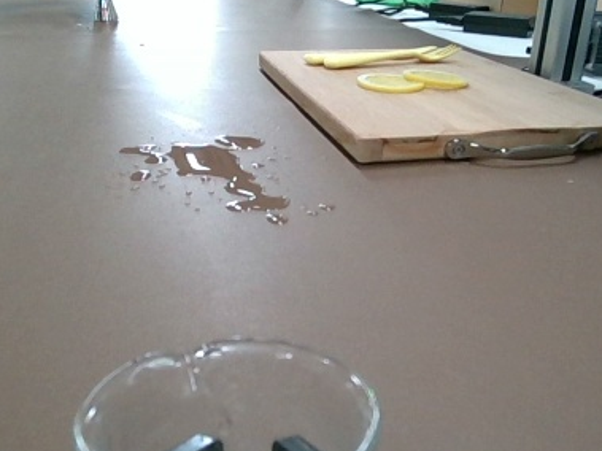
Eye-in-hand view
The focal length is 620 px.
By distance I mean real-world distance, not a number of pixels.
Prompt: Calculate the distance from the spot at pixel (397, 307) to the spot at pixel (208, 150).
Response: Close to 21.8 cm.

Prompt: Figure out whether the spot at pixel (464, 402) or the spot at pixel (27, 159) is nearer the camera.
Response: That's the spot at pixel (464, 402).

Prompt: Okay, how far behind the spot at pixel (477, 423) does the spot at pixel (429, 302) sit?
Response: 6.2 cm more distance.

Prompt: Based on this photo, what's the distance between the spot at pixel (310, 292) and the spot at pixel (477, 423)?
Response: About 9.0 cm apart.

